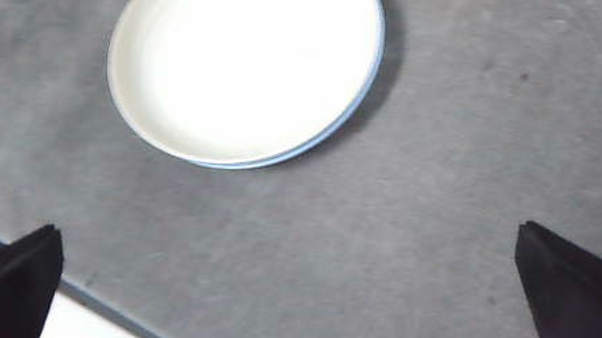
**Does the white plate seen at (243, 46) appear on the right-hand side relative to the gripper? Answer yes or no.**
No

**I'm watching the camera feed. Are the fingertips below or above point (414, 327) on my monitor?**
The fingertips appear above point (414, 327) in the frame.

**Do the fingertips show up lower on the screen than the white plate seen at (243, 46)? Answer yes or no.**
Yes.

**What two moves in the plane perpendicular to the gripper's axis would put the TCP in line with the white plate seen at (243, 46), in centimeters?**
It's 3.5 cm left and 6.6 cm down in the gripper's frame.

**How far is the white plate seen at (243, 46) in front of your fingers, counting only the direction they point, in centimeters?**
I'd say 36.0 cm.

